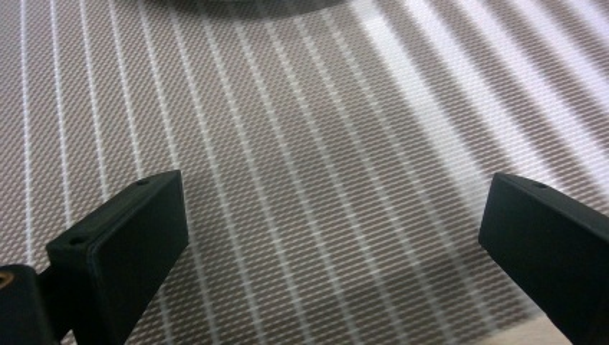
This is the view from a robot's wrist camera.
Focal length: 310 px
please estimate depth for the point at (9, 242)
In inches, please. It's 4.0 inches away.
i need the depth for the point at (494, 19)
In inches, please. About 5.3 inches.
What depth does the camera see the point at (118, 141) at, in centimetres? Looks like 11.6 centimetres.
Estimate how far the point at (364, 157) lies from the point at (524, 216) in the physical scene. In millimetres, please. approx 52 millimetres
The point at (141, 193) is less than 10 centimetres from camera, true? Yes.
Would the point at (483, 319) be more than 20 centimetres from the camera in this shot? No.
